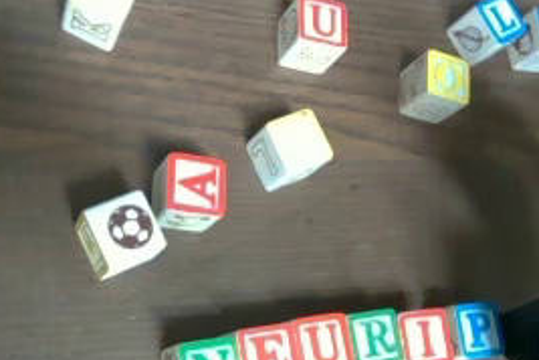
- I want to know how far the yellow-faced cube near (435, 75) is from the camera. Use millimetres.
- Roughly 385 mm.
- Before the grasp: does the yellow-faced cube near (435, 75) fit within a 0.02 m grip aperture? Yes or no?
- No
